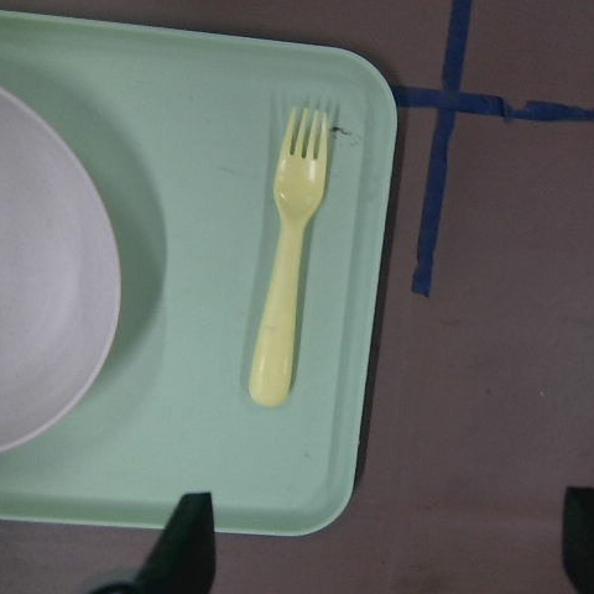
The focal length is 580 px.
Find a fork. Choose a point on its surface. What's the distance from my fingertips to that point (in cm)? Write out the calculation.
Where the fingertips would meet: at (385, 504), depth ≈ 16.0 cm
Fork: at (287, 285), depth ≈ 30.6 cm
Ahead = object depth - fingertip depth = 30.6 - 16.0 = 14.6 cm
Right of the fingertips ≈ -4.1 cm
Down from the fingertips ≈ -6.4 cm
Straight-line distance = sqrt(ahead^2 + right^2 + down^2) = sqrt(14.6^2 + (-4.1)^2 + (-6.4)^2) = 16.5 cm
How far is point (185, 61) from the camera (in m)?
0.286
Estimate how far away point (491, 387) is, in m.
0.333
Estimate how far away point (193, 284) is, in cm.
30.9
